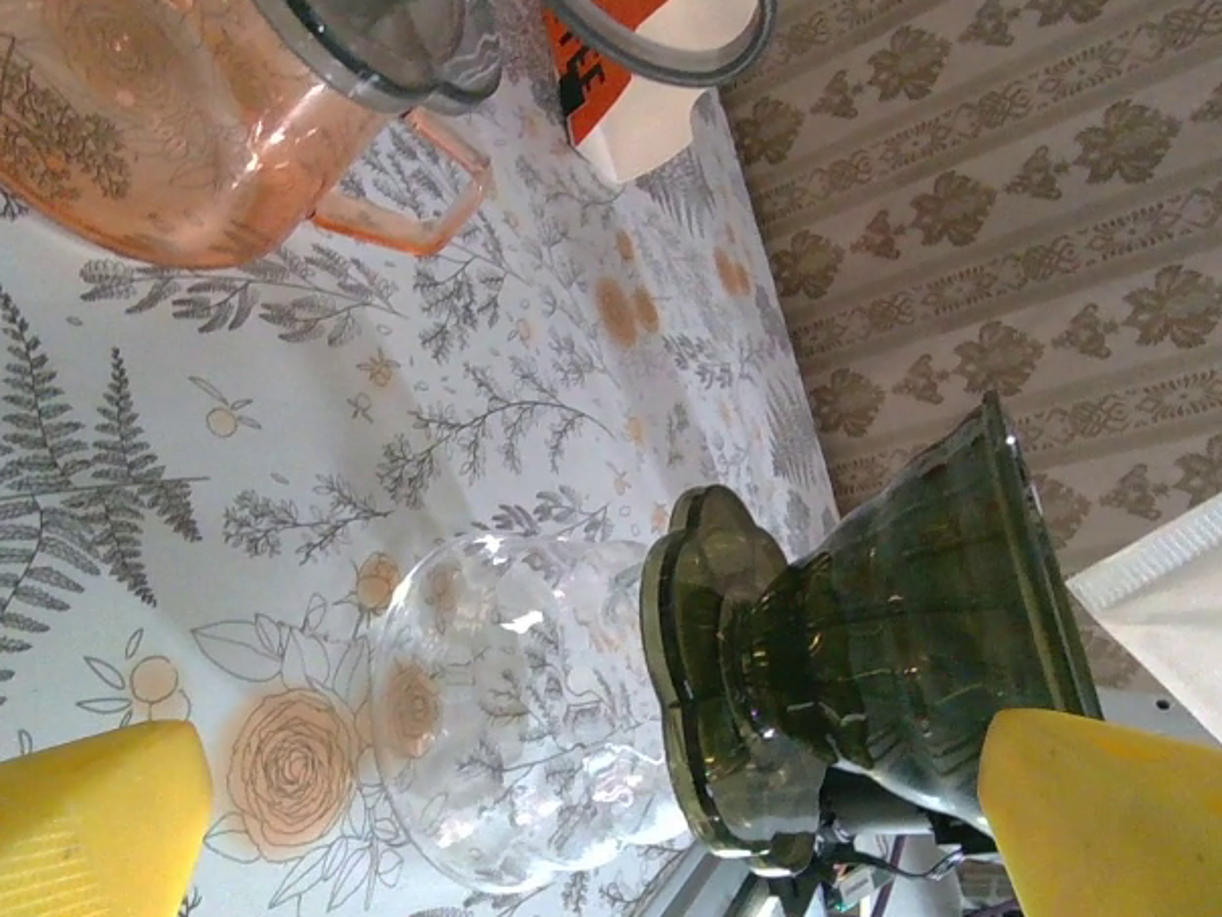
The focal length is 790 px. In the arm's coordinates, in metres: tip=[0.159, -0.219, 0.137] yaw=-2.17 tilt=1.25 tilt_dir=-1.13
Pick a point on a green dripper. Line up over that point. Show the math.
Green dripper: pixel (879, 624)
Where the gripper would land: (70, 812)
Error right in the image ≈ 0.072 m
Error up in the image ≈ 0.031 m
Image right, in the arm's axes = (cos(yaw), sin(yaw)) = (cos(-2.17), sin(-2.17)) = (-0.564, -0.826)
Image up, in the arm's axes = (-sin(yaw), cos(yaw)) = (0.826, -0.564)
Move = error right × image right + error up × image up = 0.072 × (-0.564, -0.826) + 0.031 × (0.826, -0.564) = (-0.015, -0.077) m
Goal = tip + move = (0.159, -0.219) + (-0.015, -0.077) = (0.144, -0.296) m
Length of the move = √((-0.015)² + (-0.077)²) = 0.078 m
Lined up before the move (within 0.02 m)? 0.078 ≥ 0.02, so no
